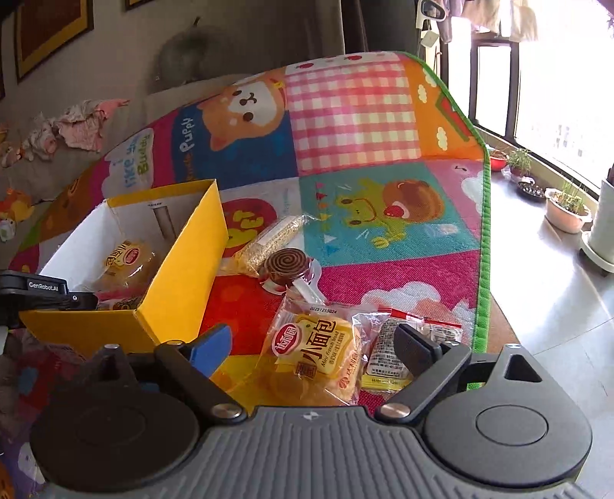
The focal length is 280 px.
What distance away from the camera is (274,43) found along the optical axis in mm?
952

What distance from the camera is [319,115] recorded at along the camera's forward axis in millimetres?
396

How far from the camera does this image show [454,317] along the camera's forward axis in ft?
0.707

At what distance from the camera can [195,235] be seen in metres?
0.233

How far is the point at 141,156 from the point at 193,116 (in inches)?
4.49

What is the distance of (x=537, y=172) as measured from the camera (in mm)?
1521

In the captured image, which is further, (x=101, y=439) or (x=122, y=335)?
(x=122, y=335)

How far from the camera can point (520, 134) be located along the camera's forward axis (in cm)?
183.1

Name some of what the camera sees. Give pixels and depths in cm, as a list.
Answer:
- bread packet (318, 357): 16.0 cm
- play mat (383, 245): 29.9 cm

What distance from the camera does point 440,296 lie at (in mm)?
236

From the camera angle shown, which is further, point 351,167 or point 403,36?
point 403,36

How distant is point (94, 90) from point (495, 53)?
10.098ft

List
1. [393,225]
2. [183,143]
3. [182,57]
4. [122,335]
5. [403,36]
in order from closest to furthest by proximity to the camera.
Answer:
[122,335] → [393,225] → [183,143] → [403,36] → [182,57]

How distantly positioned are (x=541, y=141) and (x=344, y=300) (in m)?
2.458

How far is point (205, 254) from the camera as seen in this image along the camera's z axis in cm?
25.6

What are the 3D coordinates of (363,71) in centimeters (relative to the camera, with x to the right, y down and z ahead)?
(8.4, -30.0, 38.5)

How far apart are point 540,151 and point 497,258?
4.620ft

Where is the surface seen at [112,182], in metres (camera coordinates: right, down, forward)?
(-0.360, -0.138, 0.415)
